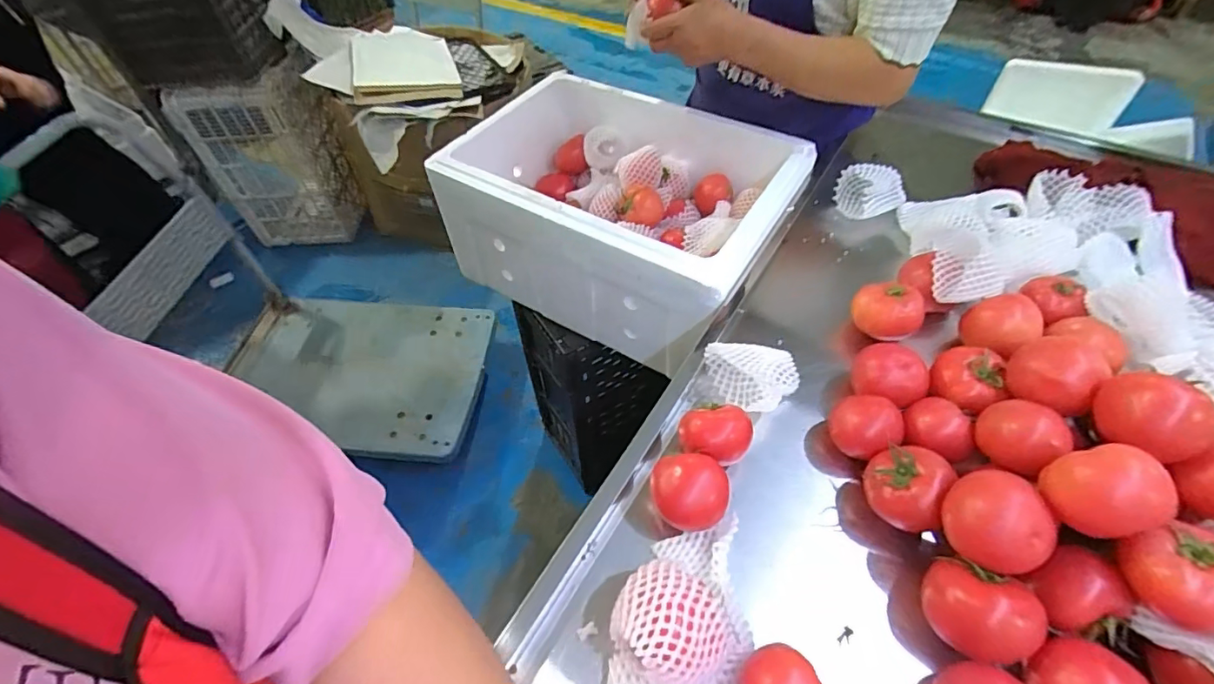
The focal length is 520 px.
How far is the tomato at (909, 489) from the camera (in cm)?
47.6
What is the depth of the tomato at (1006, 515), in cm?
41.5
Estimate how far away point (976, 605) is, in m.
0.380
